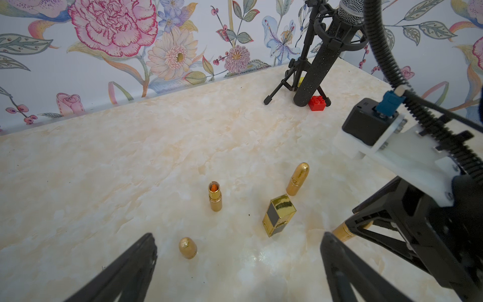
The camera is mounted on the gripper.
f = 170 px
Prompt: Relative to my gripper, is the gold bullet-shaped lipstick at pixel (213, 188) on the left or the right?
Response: left

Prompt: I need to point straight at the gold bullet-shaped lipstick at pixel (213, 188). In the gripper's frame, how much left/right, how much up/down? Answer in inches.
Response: left by 1.4 inches and down by 2.6 inches

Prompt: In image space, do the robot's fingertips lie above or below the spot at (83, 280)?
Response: above

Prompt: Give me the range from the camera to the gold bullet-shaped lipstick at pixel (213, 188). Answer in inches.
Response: 9.2 inches

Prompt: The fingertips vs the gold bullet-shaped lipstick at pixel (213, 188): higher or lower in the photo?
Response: lower

